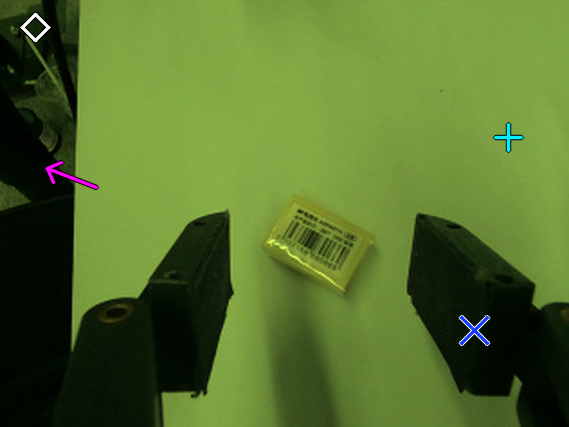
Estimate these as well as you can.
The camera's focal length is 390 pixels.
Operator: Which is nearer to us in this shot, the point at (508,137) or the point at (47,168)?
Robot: point at (508,137)
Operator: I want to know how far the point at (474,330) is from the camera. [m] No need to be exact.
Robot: 0.07
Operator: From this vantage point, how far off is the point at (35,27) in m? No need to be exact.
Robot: 1.17
